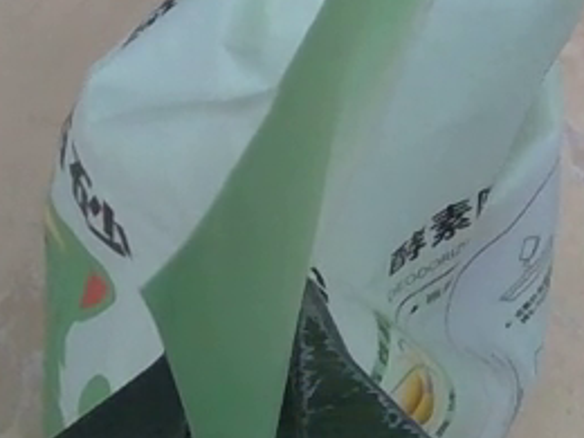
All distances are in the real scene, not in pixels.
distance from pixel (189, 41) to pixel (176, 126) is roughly 0.02m
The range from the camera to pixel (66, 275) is 0.21m.
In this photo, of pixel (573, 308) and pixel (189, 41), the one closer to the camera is pixel (189, 41).
